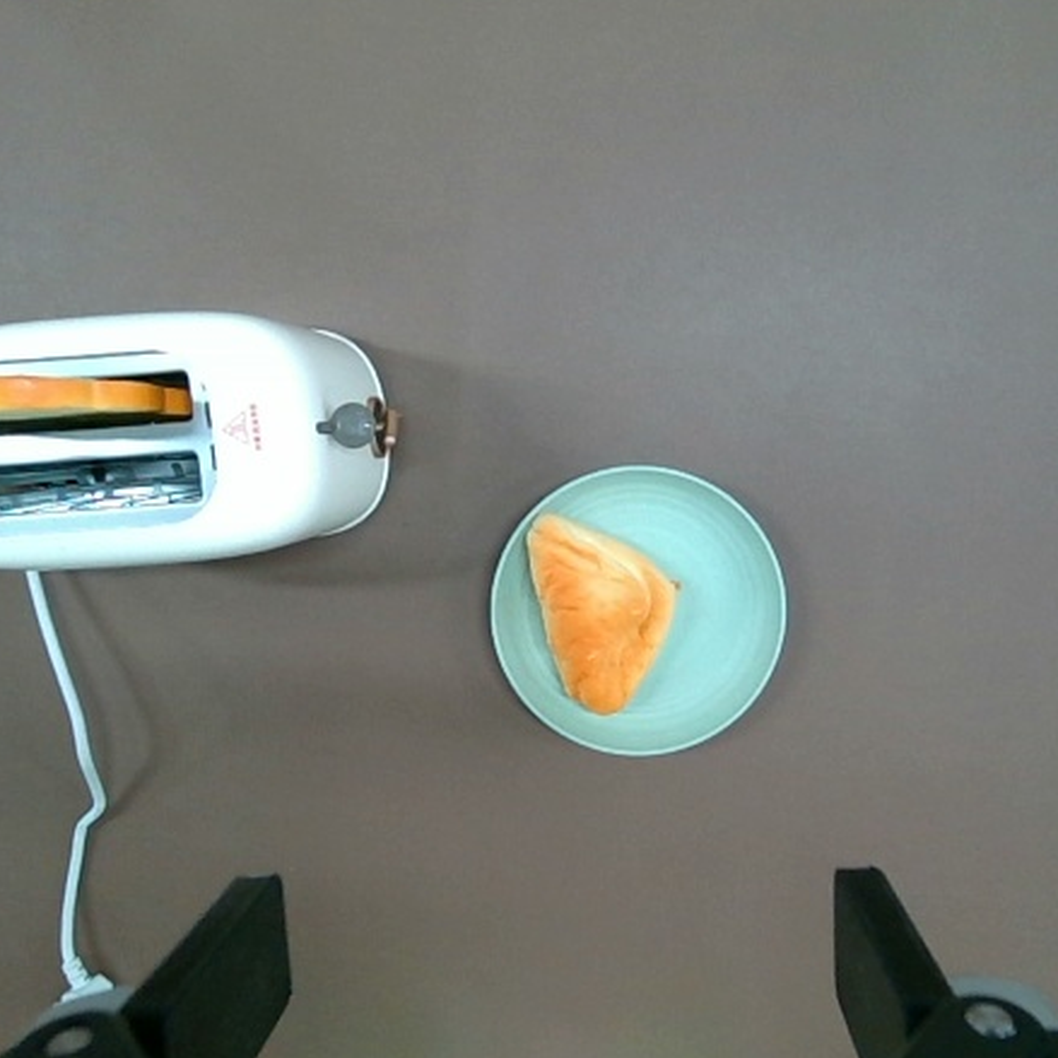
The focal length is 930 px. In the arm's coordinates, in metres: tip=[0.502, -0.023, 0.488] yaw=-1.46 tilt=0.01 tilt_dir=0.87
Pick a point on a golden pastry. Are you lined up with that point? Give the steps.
Golden pastry: at (596, 613)
Going straight down, the gripper lands at: (621, 536)
Offset right in the image ≈ -0.016 m
Offset up in the image ≈ -0.045 m
Image right, in the arm's axes = (cos(yaw), sin(yaw)) = (cos(-1.46), sin(-1.46)) = (0.111, -0.994)
Image up, in the arm's axes = (-sin(yaw), cos(yaw)) = (0.994, 0.111)
Move = offset right × image right + offset up × image up = -0.016 × (0.111, -0.994) + (-0.045) × (0.994, 0.111) = (-0.047, 0.011) m
Target = tip + move = (0.502, -0.023) + (-0.047, 0.011) = (0.455, -0.012) m
Distance to move = √((-0.047)² + 0.011²) = 0.048 m
Lined up (within 0.02 m)? 0.048 ≥ 0.02, so no
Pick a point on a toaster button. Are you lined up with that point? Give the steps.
Toaster button: at (353, 427)
Going straight down, the gripper lands at: (621, 536)
Offset right in the image ≈ -0.139 m
Offset up in the image ≈ 0.076 m
Image right, in the arm's axes = (cos(yaw), sin(yaw)) = (cos(-1.46), sin(-1.46)) = (0.111, -0.994)
Image up, in the arm's axes = (-sin(yaw), cos(yaw)) = (0.994, 0.111)
Move = offset right × image right + offset up × image up = -0.139 × (0.111, -0.994) + 0.076 × (0.994, 0.111) = (0.060, 0.147) m
Target = tip + move = (0.502, -0.023) + (0.060, 0.147) = (0.562, 0.124) m
Distance to move = √(0.060² + 0.147²) = 0.159 m
Lined up (within 0.02 m)? 0.159 ≥ 0.02, so no
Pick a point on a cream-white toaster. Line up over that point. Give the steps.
Cream-white toaster: at (278, 480)
Going straight down, the gripper lands at: (621, 536)
Offset right in the image ≈ -0.175 m
Offset up in the image ≈ 0.049 m
Image right, in the arm's axes = (cos(yaw), sin(yaw)) = (cos(-1.46), sin(-1.46)) = (0.111, -0.994)
Image up, in the arm's axes = (-sin(yaw), cos(yaw)) = (0.994, 0.111)
Move = offset right × image right + offset up × image up = -0.175 × (0.111, -0.994) + 0.049 × (0.994, 0.111) = (0.029, 0.179) m
Target = tip + move = (0.502, -0.023) + (0.029, 0.179) = (0.531, 0.156) m
Distance to move = √(0.029² + 0.179²) = 0.181 m
Lined up to begin with (within 0.02 m)? 0.181 ≥ 0.02, so no
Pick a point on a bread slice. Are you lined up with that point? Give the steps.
Bread slice: at (27, 398)
Going straight down, the gripper lands at: (621, 536)
Offset right in the image ≈ -0.265 m
Offset up in the image ≈ 0.091 m
Image right, in the arm's axes = (cos(yaw), sin(yaw)) = (cos(-1.46), sin(-1.46)) = (0.111, -0.994)
Image up, in the arm's axes = (-sin(yaw), cos(yaw)) = (0.994, 0.111)
Move = offset right × image right + offset up × image up = -0.265 × (0.111, -0.994) + 0.091 × (0.994, 0.111) = (0.061, 0.274) m
Target = tip + move = (0.502, -0.023) + (0.061, 0.274) = (0.563, 0.251) m
Distance to move = √(0.061² + 0.274²) = 0.281 m
Lined up (within 0.02 m)? 0.281 ≥ 0.02, so no
